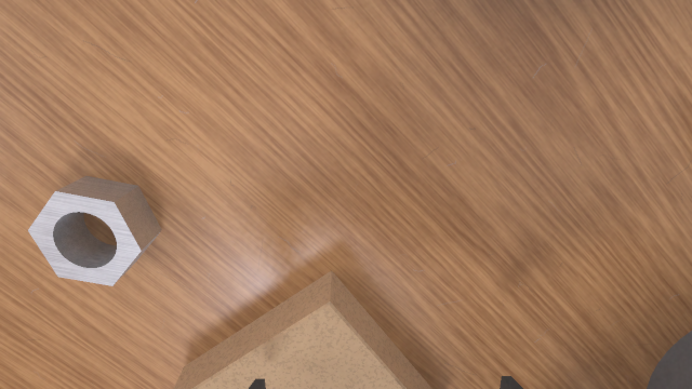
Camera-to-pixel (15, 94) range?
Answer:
about 13.7 cm
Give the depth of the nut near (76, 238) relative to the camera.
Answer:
about 14.7 cm
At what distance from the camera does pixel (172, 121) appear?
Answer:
about 14.0 cm
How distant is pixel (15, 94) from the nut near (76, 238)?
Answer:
about 5.2 cm
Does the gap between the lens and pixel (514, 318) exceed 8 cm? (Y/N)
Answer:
Y
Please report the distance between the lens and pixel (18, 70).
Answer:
about 13.5 cm
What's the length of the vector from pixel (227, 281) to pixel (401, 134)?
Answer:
about 8.8 cm
